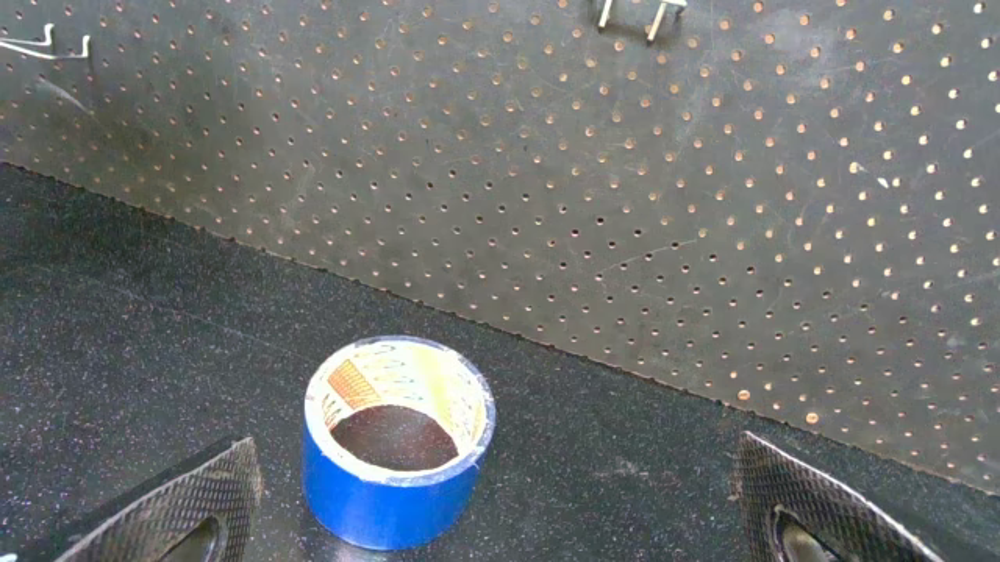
> Trading the positions of the tape roll at pixel (x=386, y=508) and the hook at pixel (x=50, y=56), which of them, the tape roll at pixel (x=386, y=508) or the hook at pixel (x=50, y=56), moves to the left? Return JSON.
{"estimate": "the tape roll"}
> If you crop this photo from the top edge downward, is the hook at pixel (x=50, y=56) the last of the two to be cut away, compared with the tape roll at pixel (x=386, y=508)? Return JSON.
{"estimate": "no"}
> Dragging a cursor across the photo from the left edge to the right edge, which would it pass first, the hook at pixel (x=50, y=56) or the tape roll at pixel (x=386, y=508)? Return JSON.
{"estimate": "the hook"}
> Cropping away the lower part of the picture bit by bit, which of the hook at pixel (x=50, y=56) or the tape roll at pixel (x=386, y=508) is the last to remain? Return JSON.
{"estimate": "the hook"}
